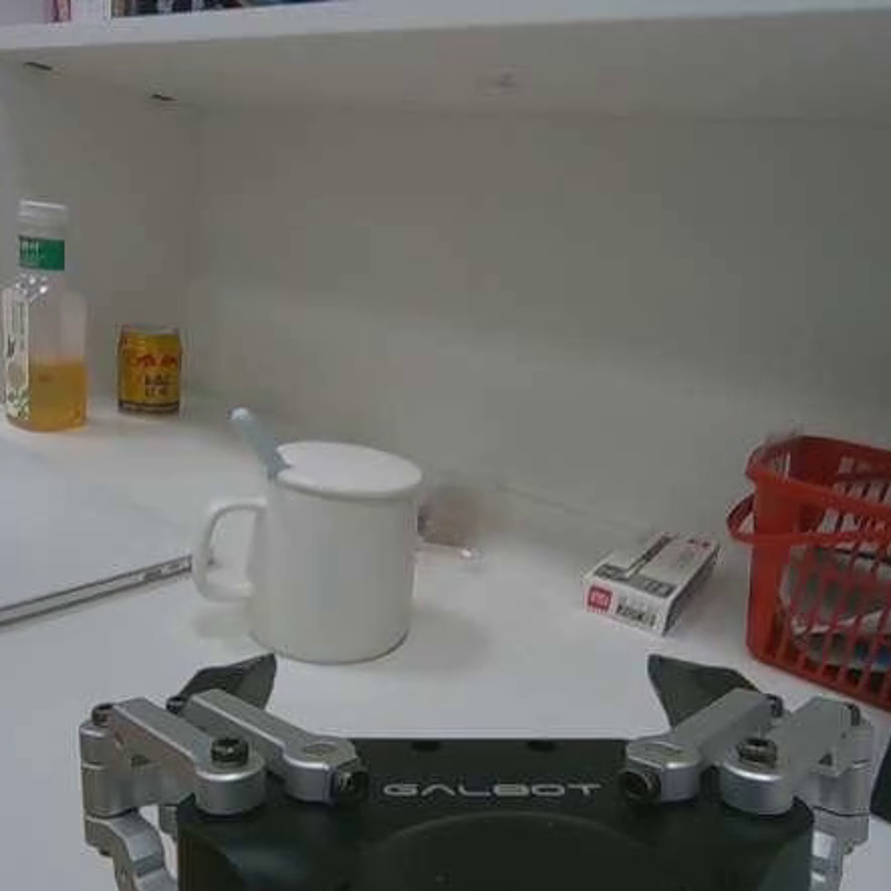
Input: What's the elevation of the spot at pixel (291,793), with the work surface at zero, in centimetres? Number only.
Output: 13.2
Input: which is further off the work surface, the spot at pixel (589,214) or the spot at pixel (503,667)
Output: spot at pixel (589,214)
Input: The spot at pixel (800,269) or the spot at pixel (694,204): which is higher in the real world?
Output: spot at pixel (694,204)
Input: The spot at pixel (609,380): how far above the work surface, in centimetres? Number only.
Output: 12.0
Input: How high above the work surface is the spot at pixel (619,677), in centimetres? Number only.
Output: 0.0
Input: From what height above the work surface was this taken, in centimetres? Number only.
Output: 21.5
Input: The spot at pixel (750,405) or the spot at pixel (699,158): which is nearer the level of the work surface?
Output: spot at pixel (750,405)
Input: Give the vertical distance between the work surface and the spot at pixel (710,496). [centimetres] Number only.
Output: 4.7
